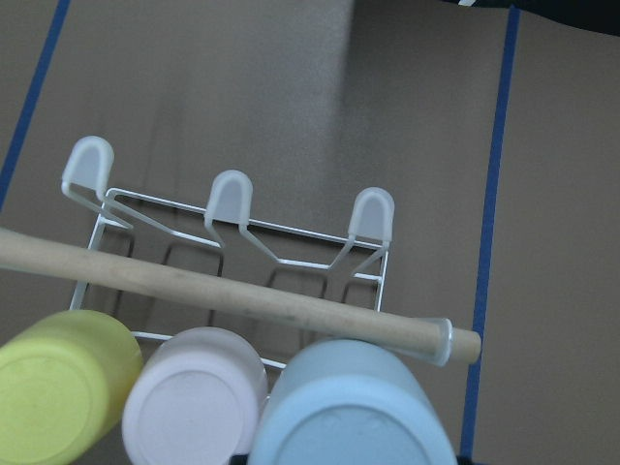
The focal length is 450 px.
**Estimate the distance from the camera to pixel x=185, y=405. [centimeters]**
19.0

**Calculate the distance from pixel x=397, y=272 to pixel x=474, y=356. [centimeters]**
18.3

**What's the distance to pixel x=69, y=220 from the camera position in centimeters?**
35.9

**Can you tell how far pixel x=397, y=272 is from the camera in centimeters?**
36.7

